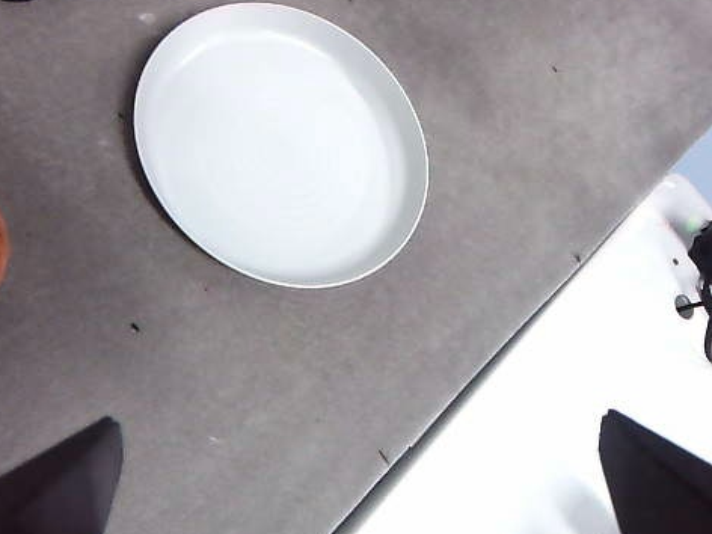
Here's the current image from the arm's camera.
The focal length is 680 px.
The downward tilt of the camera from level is 60 deg.
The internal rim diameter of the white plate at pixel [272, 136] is 0.166 m.
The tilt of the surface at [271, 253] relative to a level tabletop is 3 deg.
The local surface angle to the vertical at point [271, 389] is 90 deg.
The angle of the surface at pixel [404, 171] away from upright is 66 deg.
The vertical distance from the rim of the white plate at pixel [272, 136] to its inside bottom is 0.012 m.
